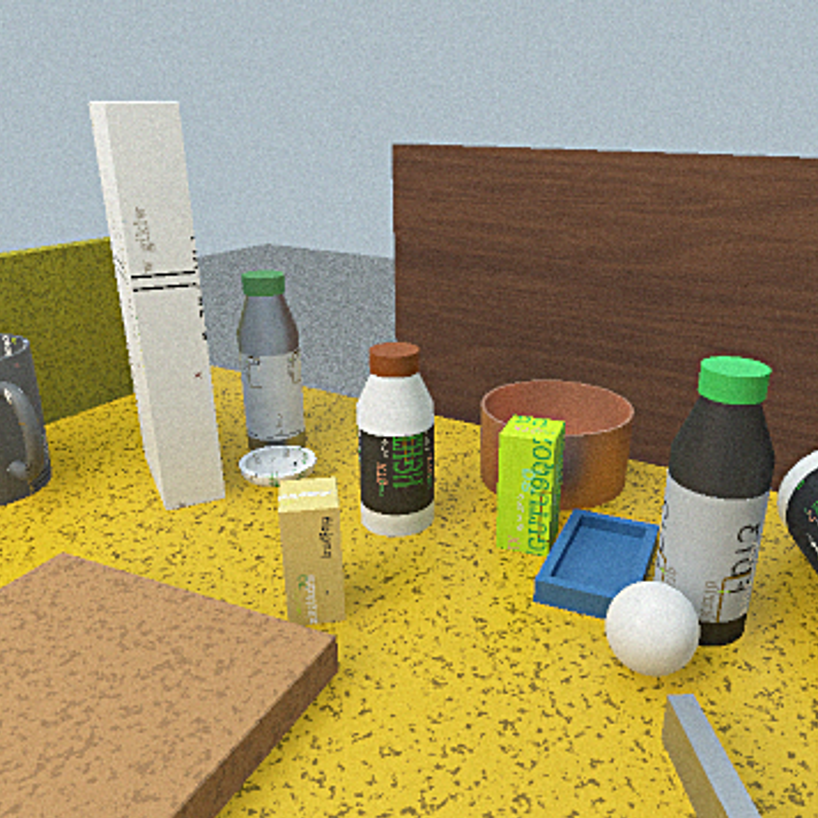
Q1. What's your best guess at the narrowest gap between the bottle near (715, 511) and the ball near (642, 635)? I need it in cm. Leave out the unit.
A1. 0.6

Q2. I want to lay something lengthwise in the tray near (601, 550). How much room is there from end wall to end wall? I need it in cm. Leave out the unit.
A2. 7.2

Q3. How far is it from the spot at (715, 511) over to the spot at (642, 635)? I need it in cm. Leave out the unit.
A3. 6.6

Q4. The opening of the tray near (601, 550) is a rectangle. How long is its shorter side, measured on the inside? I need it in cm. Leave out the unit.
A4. 4.0

